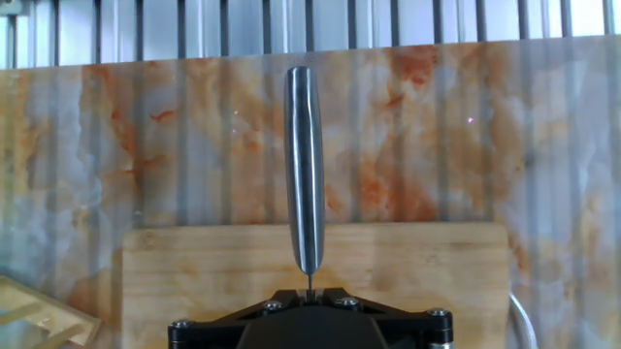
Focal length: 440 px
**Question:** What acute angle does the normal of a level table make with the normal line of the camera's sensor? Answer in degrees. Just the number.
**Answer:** 4

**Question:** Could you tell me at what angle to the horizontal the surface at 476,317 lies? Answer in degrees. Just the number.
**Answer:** 0

